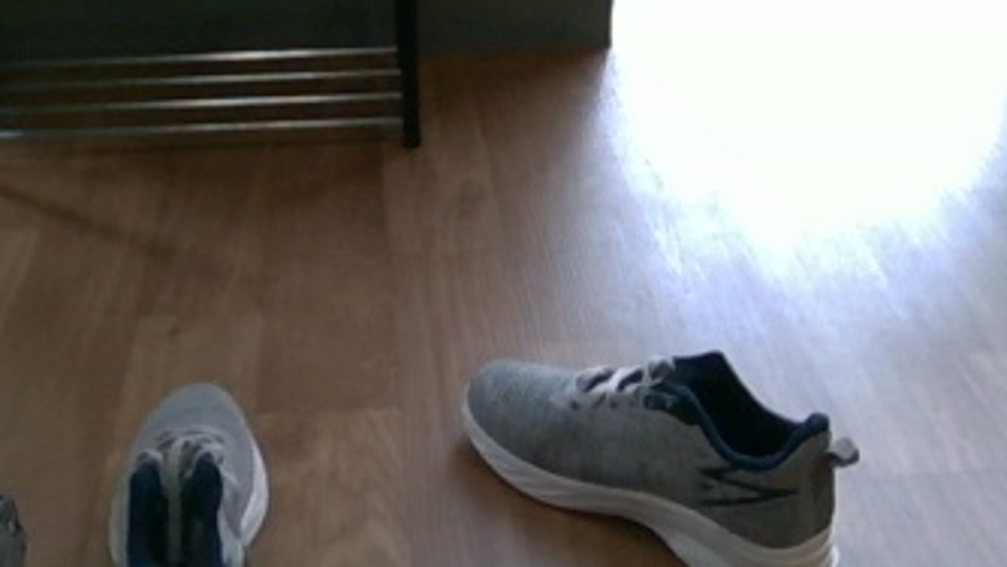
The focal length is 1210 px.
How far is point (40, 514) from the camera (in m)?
0.800
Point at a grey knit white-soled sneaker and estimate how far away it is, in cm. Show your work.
Position in the image: (661, 444)
Edge pixels: (497, 362), (830, 526)
Size in pixels = sqrt((830 - 497)**2 + (526 - 362)**2) = 371 px
Real size ~ 24.3 cm
Distance from the camera = focal length * real size / size in pixels = 1210 * 24.3 / 371 = 79.3 cm
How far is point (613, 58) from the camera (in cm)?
144.7
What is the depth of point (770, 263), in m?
1.053
